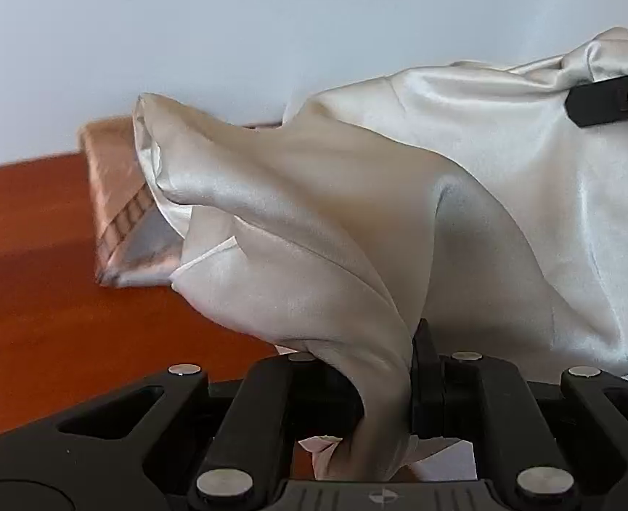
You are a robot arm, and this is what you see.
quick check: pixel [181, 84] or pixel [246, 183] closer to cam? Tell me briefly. It's pixel [246, 183].
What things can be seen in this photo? A shiny cream cloth, a black gripper, part of another black gripper or clip, a brownish patterned item, a reddish-brown wooden surface and a pale wall.
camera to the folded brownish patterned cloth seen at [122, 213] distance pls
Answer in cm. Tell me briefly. Around 37.6 cm.
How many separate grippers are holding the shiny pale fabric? Two grippers appear to be holding it.
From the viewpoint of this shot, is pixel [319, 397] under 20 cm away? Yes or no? Yes.
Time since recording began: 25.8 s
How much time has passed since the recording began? 25.8 s
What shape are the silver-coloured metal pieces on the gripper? Round, like flat discs
